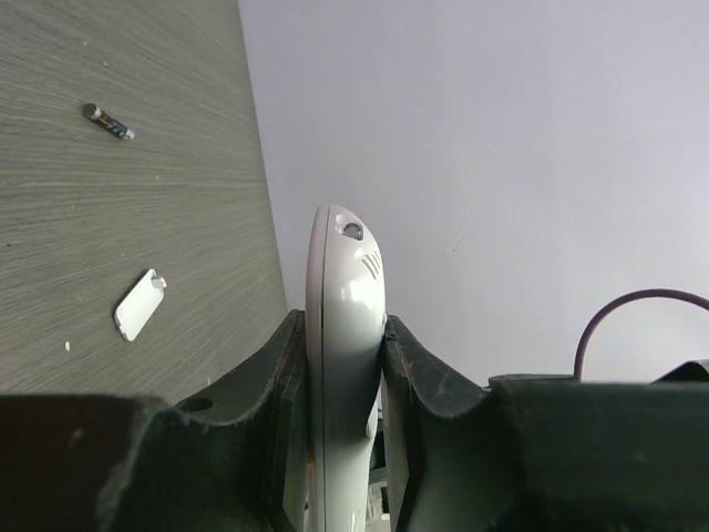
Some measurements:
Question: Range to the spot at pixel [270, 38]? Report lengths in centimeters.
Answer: The spot at pixel [270, 38] appears at a camera distance of 72.7 cm.

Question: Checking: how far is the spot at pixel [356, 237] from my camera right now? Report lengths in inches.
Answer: The spot at pixel [356, 237] appears at a camera distance of 4.5 in.

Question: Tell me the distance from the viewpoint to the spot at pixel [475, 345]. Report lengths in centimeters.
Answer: The camera sees the spot at pixel [475, 345] at a depth of 80.1 cm.

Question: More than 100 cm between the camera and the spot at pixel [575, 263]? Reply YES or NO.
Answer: NO

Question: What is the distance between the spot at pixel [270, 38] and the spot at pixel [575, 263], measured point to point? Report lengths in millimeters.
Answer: The vector from the spot at pixel [270, 38] to the spot at pixel [575, 263] has a length of 656 mm.

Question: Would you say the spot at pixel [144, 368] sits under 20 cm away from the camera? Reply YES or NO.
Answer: NO

